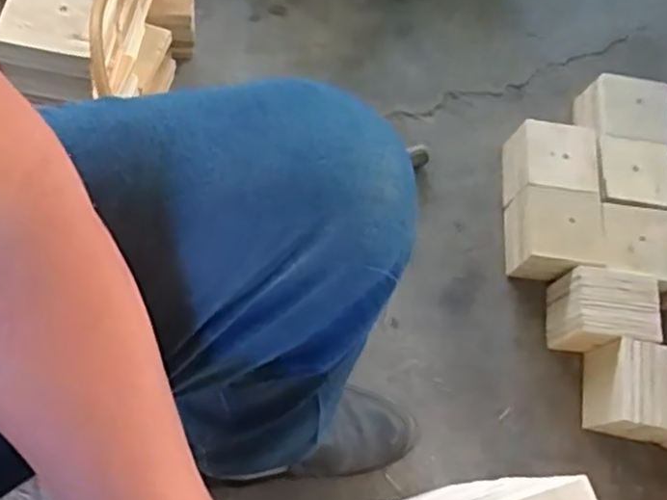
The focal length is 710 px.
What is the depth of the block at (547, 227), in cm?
88.4
